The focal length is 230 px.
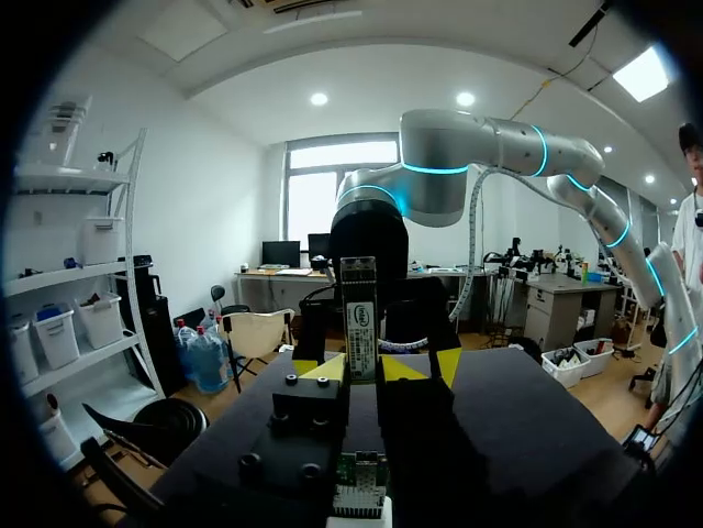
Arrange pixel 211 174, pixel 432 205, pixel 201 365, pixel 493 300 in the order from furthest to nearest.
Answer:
pixel 493 300, pixel 211 174, pixel 201 365, pixel 432 205

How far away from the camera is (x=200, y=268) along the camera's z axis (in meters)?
1.97

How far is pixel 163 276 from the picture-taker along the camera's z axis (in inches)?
58.19

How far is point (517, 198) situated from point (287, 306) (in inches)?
136.73

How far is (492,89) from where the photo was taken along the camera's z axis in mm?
1470

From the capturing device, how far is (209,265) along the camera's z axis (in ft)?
6.89

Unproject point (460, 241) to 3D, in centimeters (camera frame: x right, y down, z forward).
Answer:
(127.0, -35.4, 278.5)

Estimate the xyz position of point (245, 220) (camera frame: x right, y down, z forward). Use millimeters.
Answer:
(-1531, -633, 2711)

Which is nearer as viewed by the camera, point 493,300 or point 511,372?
point 511,372

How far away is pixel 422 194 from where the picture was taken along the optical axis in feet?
0.97

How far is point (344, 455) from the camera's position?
126 millimetres

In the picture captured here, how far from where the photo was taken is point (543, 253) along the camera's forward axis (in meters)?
1.62

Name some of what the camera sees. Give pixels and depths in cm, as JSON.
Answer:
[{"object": "optical module", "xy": [359, 317], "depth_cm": 10.2}]

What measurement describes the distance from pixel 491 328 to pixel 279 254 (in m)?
2.90

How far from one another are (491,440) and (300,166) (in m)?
3.52

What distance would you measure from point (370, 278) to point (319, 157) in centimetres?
337.8

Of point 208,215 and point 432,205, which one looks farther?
point 208,215

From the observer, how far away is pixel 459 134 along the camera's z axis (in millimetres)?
239
